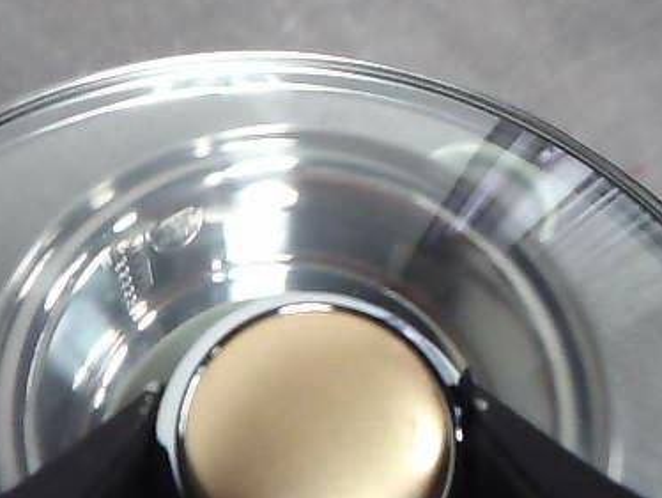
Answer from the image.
### Tell me how far into the scene the surface at (363, 426) sits, measured from the camera.
[a] 189mm [b] 607mm [c] 338mm [d] 105mm
d

### Straight-line distance, the surface at (232, 452) to the surface at (533, 112)?
[a] 1115mm [b] 513mm [c] 108mm [d] 236mm
b

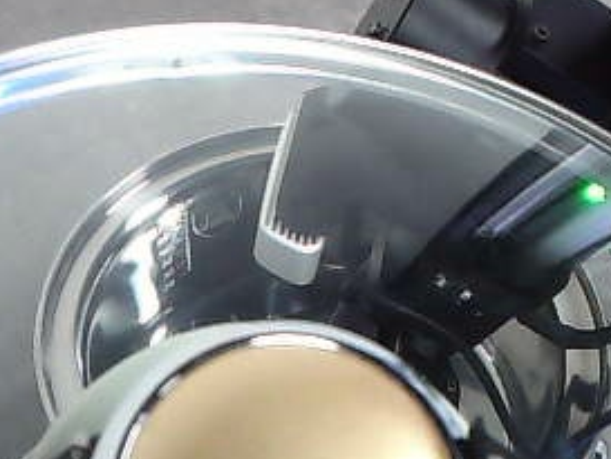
### Tell me how far into the scene the surface at (520, 231) sits, measured from the camera.
[a] 227mm [b] 110mm
a

### Straight-line distance, the surface at (448, 298) to the surface at (462, 439)?
[a] 121mm [b] 265mm
a

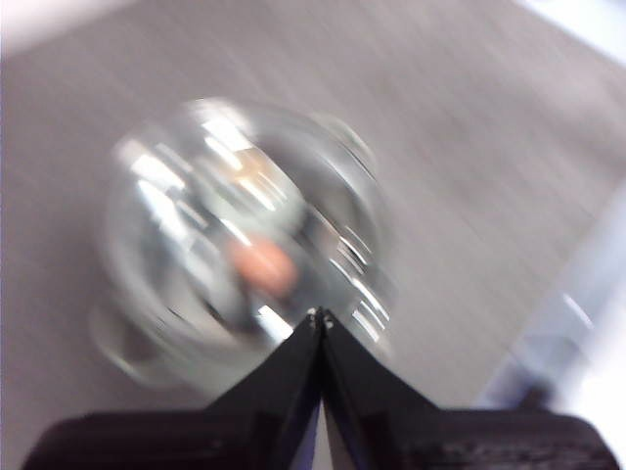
### Tell me how far into the scene the surface at (558, 414) sits, measured from the camera.
[a] 119mm [b] 56mm
b

### Straight-line distance, the surface at (6, 417) to the surface at (520, 23)?
[a] 2137mm [b] 634mm [c] 1425mm [d] 951mm
d

